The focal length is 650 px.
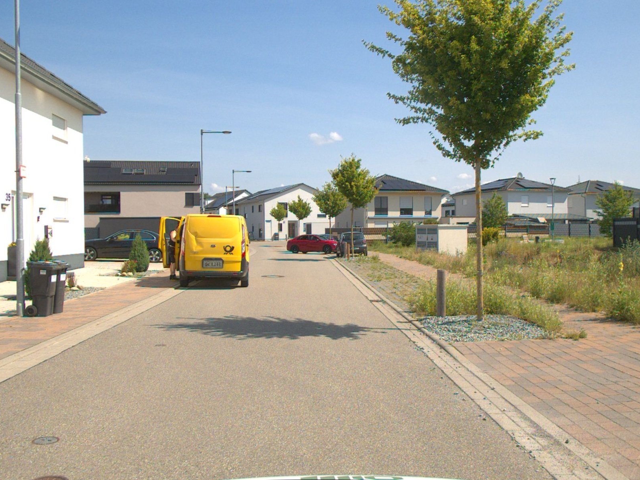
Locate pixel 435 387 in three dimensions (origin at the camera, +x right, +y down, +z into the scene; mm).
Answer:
(1180, 1445, 6647)

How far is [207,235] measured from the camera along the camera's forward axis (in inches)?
699

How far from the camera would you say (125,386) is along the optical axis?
662 centimetres

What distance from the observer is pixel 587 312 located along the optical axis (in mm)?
11843

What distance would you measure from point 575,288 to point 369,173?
73.7 feet

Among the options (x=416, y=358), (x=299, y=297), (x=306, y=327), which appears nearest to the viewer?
(x=416, y=358)

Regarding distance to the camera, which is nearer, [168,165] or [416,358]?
[416,358]

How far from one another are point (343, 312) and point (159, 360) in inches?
226

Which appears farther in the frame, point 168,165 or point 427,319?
point 168,165

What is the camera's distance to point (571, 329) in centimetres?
961

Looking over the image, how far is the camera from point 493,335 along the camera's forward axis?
9.69m

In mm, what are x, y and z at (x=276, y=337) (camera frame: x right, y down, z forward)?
(-669, 1419, 9889)

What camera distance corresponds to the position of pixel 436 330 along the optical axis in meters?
10.4

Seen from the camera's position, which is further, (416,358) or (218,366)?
(416,358)

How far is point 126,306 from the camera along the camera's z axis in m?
13.5

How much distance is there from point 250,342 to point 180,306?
499 cm

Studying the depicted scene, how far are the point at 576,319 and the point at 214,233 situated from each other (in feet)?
32.8

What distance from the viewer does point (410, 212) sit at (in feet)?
258

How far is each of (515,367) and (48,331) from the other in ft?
23.0

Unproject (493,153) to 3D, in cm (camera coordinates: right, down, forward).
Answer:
(289, -137, 1073)

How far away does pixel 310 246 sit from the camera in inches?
1916

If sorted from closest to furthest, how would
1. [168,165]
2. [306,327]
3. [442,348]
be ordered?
[442,348]
[306,327]
[168,165]

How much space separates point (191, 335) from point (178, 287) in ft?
27.7
